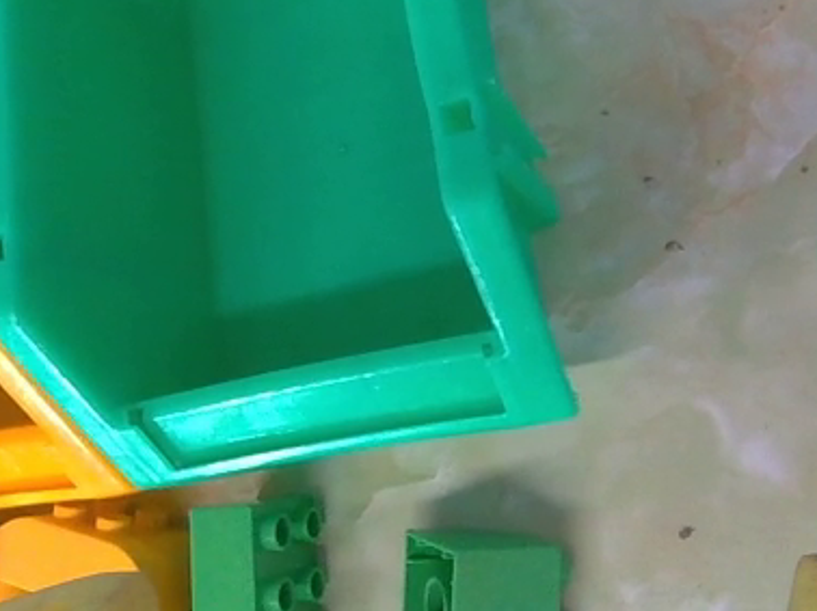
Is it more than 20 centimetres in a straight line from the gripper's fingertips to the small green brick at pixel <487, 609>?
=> No.
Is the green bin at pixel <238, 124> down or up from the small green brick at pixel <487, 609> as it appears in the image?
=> Up.
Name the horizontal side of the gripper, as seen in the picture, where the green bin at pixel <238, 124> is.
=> Left.
